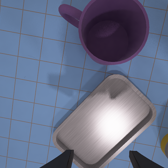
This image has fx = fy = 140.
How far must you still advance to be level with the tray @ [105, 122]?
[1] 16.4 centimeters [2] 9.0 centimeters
[2]
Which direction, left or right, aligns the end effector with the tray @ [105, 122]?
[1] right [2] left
[1]
